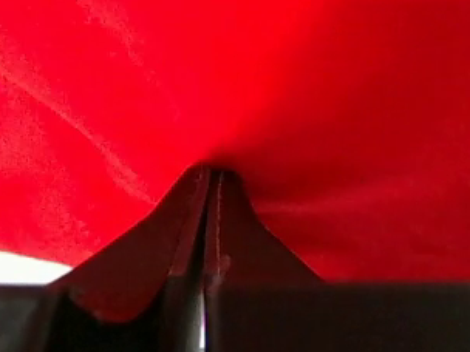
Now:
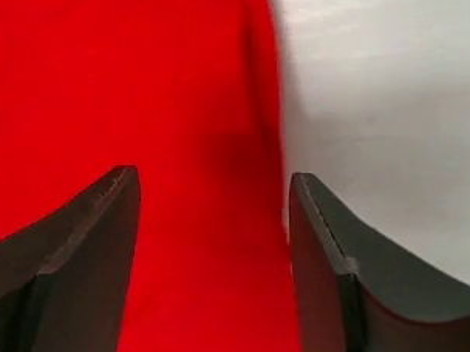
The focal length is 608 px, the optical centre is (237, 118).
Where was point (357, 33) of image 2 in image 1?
out of view
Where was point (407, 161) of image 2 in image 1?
out of view
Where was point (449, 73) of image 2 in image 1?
out of view
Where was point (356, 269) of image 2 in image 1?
on the gripper
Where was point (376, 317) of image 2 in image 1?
on the gripper
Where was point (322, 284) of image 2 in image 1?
on the gripper
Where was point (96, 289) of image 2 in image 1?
on the gripper
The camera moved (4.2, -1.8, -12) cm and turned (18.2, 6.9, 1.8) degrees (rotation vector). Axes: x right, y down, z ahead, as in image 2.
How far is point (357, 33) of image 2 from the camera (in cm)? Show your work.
Match in image 1: out of view, so can't triangulate
Depth by eye ≈ 17.8 cm
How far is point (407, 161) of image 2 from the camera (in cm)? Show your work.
Match in image 1: out of view, so can't triangulate
Depth by eye ≈ 19.1 cm
